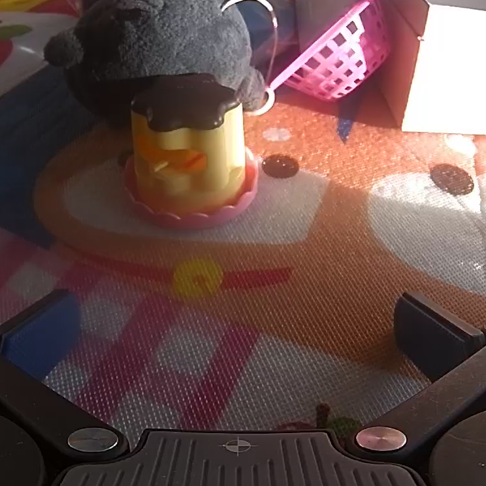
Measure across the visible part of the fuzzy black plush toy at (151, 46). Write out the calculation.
Physical size ≈ 8.2 cm
Edges: (66, 75), (242, 17)
Size in pixels = √((242 - 66)² + (75 - 17)²) = 185 px
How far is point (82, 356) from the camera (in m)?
0.139
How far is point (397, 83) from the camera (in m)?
0.239
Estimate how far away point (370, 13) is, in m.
0.216
